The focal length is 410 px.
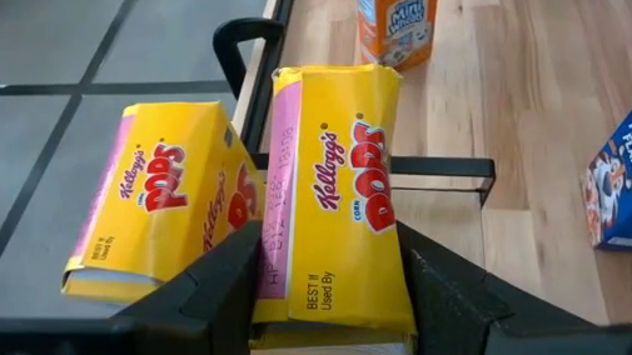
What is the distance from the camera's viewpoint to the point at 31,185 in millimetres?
1663

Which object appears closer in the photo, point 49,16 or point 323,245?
point 323,245

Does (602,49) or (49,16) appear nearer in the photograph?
(602,49)

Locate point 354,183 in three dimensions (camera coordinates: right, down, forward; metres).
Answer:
(0.008, 0.001, 0.089)

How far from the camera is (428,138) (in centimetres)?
44.3

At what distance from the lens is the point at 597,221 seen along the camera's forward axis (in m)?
0.353

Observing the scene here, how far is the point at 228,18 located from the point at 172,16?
34.8 centimetres

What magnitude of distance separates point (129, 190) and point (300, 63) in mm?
436

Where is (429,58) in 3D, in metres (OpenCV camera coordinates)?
(0.138, -0.146, 0.501)

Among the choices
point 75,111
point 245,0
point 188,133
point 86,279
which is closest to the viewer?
point 86,279

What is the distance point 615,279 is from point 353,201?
360 millimetres

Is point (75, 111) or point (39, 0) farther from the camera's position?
point (39, 0)

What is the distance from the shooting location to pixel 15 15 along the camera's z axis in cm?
243.0

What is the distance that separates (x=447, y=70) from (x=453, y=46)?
0.134ft

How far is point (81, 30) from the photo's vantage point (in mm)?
2209

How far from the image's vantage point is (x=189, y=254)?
0.125 metres

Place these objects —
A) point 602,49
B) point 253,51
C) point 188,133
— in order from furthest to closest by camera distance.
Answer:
1. point 253,51
2. point 602,49
3. point 188,133

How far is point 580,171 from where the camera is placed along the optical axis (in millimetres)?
398

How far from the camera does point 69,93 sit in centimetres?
193.8

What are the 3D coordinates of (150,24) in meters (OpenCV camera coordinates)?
(-0.896, -0.832, 2.121)

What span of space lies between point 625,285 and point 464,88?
242 millimetres

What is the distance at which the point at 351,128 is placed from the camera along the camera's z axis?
0.308ft

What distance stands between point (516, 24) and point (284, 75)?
0.502m
